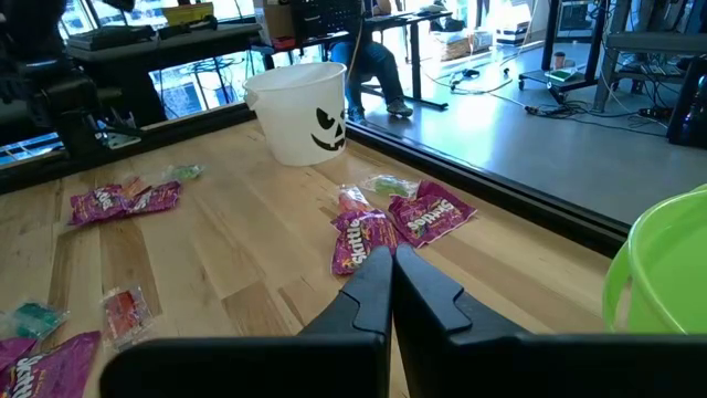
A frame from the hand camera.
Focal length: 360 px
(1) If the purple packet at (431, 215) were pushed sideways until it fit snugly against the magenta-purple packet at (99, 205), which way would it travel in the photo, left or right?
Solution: left
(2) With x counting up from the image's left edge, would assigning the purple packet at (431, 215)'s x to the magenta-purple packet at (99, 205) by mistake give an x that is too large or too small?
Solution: too large
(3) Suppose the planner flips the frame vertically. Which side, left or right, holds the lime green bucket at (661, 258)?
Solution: right
